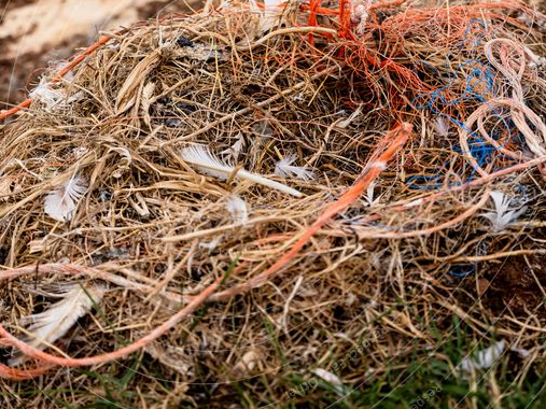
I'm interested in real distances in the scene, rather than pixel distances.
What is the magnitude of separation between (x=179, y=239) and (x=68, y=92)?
2.99 ft

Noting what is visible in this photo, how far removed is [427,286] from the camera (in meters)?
2.12

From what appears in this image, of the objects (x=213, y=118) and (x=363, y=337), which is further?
(x=213, y=118)

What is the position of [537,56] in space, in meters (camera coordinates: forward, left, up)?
(2.89, -1.13, 0.63)

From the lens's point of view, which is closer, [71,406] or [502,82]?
[71,406]

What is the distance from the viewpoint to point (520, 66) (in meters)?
2.62

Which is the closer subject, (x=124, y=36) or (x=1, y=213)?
(x=1, y=213)

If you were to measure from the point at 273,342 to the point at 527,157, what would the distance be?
3.64ft

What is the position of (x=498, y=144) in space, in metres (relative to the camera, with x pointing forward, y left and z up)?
(2.42, -0.80, 0.21)

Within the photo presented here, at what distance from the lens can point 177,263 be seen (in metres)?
2.16

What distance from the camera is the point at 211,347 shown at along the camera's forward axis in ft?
6.77

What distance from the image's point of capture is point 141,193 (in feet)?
7.68

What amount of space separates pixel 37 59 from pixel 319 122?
7.02ft

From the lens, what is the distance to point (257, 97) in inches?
101

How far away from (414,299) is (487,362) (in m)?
0.27

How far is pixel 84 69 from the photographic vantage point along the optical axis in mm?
2716

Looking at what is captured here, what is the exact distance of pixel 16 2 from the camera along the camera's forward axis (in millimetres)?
4300

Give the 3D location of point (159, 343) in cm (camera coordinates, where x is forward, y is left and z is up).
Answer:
(206, 34, -42)

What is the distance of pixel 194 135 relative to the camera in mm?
2408

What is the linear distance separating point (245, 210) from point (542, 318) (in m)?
0.97

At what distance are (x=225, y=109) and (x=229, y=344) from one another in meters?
0.91
